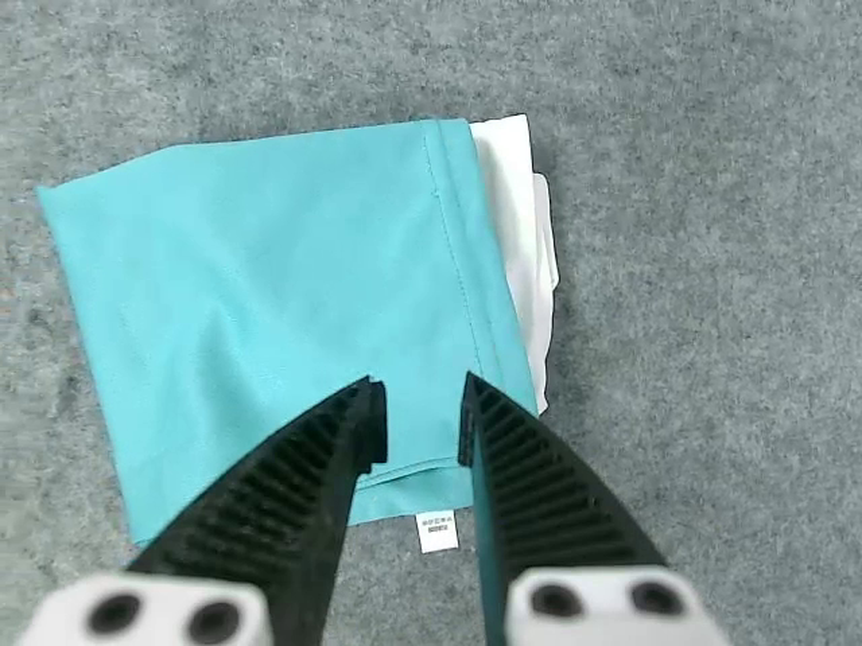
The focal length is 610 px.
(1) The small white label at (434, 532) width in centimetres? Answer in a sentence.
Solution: That'd be about 1.4 cm.
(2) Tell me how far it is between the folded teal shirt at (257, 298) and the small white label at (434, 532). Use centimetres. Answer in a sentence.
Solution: That's roughly 10.7 cm.
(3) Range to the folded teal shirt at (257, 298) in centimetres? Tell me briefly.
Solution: Approximately 22.4 cm.
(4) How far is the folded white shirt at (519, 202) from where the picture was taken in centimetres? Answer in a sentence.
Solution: The folded white shirt at (519, 202) sits about 24.9 cm away.
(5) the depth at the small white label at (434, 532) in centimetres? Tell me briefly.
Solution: About 22.2 cm from the camera.
